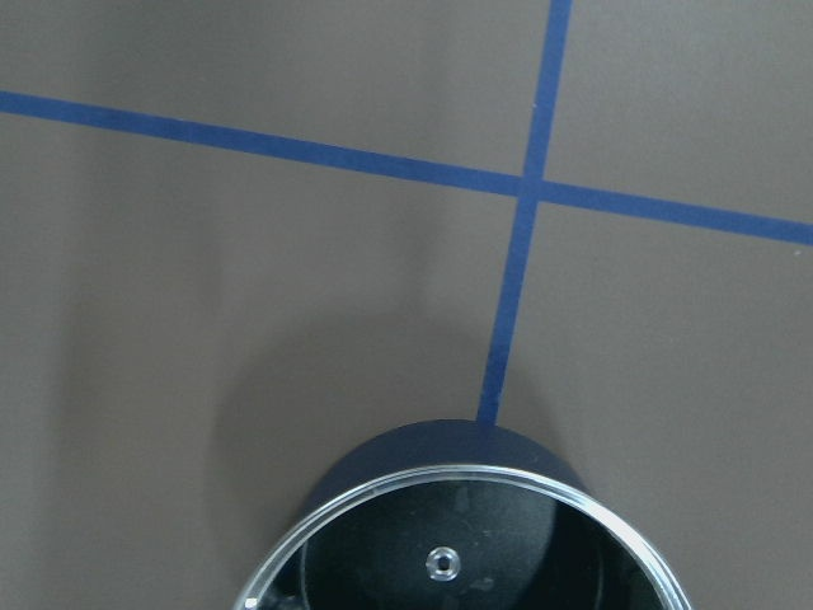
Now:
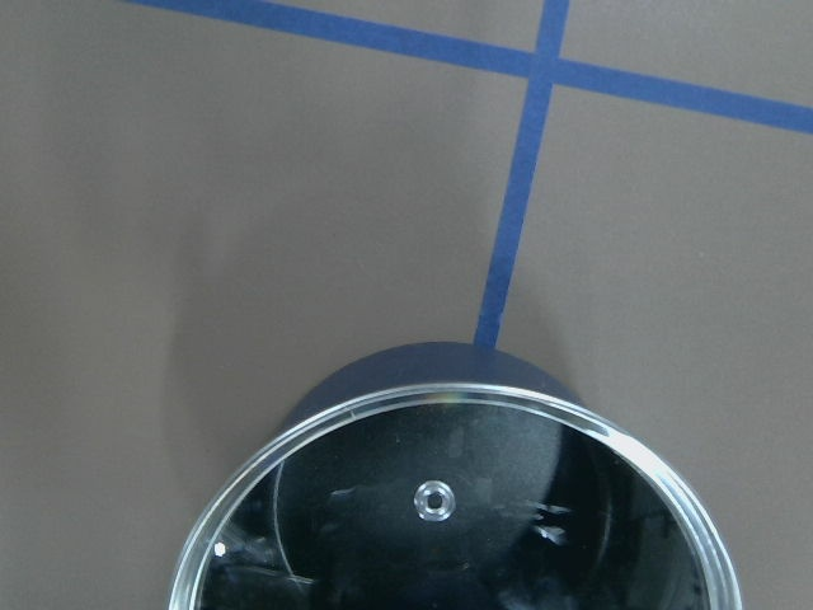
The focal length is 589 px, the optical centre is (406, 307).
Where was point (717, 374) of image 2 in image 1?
[691, 443]
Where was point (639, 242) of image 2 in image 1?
[617, 330]
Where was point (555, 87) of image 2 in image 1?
[540, 203]
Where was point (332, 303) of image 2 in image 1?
[354, 386]
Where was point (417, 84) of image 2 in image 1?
[424, 203]
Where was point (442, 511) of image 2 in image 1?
[450, 572]
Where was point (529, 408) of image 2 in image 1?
[525, 485]
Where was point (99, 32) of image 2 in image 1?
[162, 165]
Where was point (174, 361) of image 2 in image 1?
[218, 438]
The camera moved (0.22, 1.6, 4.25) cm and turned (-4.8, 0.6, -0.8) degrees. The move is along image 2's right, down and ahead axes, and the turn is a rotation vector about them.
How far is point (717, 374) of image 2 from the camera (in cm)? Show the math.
Same point in image 1: (691, 443)
Lens distortion: small
Corrected for the turn = (691, 443) rotated by (4.8, -0.6, 0.8) degrees = (677, 395)
Disparity in x = 677 - 717 = -40 px
Pixels from centre = 677 - 406 = 271 px
Depth = (focal length · move right - pixels from centre · move ahead) / disparity = (589 · 0.22 - 271 · 4.25) / (-40) = (129.58 - 1151.75) / (-40) = -1022.17 / (-40) = 25.6 cm
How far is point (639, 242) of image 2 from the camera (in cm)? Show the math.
Same point in image 1: (617, 330)
Lens distortion: small
Corrected for the turn = (617, 330) rotated by (4.8, -0.6, 0.8) degrees = (610, 284)
Disparity in y = 284 - 242 = 42 px
Pixels from centre = 284 - 307 = -23 px
Depth = (focal length · move down - pixels from centre · move ahead) / disparity = (589 · 1.6 - (-23) · 4.25) / 42 = (942.4 - (-97.75)) / 42 = 1040.15 / 42 = 24.8 cm
